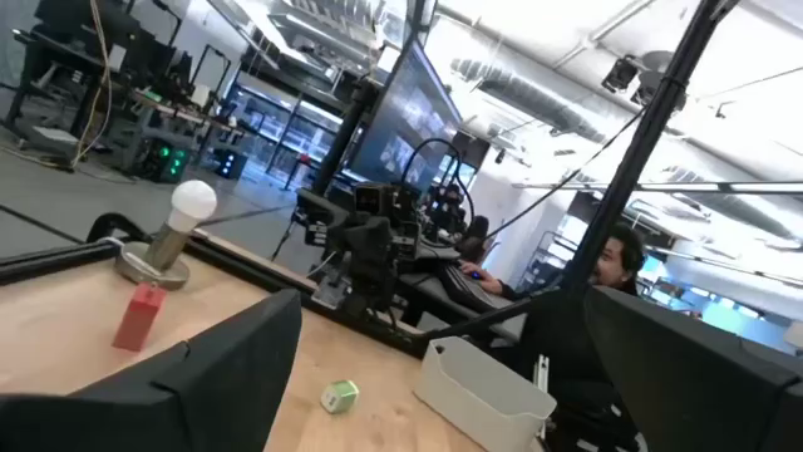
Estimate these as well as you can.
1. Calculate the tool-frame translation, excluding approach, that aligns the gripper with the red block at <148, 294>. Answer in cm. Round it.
left by 28cm and down by 15cm
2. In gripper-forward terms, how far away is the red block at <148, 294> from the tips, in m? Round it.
0.27m
